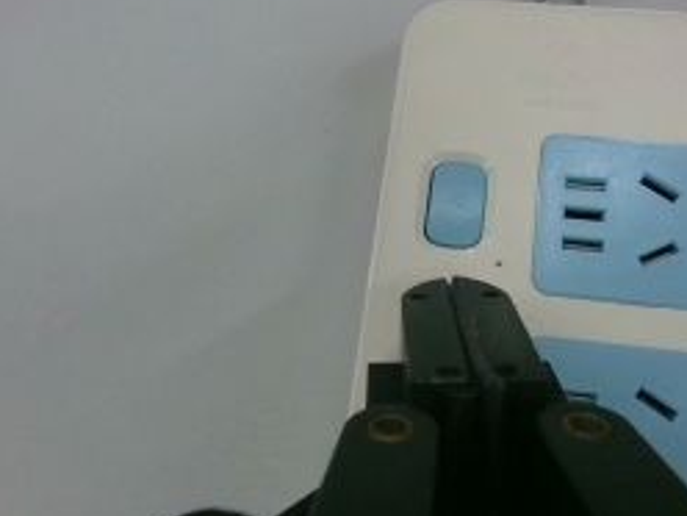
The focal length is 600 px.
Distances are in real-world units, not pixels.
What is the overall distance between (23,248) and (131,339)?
0.133 ft

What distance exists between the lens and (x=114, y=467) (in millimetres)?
142

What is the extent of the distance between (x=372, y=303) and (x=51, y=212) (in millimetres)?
99

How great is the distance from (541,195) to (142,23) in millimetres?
129

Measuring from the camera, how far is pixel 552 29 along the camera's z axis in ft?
0.421

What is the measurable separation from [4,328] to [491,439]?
0.134 meters

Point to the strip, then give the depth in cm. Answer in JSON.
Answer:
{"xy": [560, 123], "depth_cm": 12.1}

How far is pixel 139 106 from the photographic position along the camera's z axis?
0.173 m

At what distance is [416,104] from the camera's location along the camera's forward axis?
12.8cm

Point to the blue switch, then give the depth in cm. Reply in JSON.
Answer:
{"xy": [455, 203], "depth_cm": 11.9}

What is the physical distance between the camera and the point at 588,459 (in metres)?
0.062

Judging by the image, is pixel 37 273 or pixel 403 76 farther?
pixel 37 273

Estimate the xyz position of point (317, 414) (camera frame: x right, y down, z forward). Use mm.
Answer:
(-6, 36, 138)

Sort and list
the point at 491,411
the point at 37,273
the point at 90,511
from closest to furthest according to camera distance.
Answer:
the point at 491,411
the point at 90,511
the point at 37,273

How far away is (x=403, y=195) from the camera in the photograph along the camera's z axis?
122mm

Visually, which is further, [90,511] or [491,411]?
[90,511]

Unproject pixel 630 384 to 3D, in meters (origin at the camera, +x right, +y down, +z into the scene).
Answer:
(0.051, 0.023, 0.102)

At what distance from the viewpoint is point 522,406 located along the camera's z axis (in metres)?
0.072

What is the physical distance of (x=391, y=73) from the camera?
0.539 feet
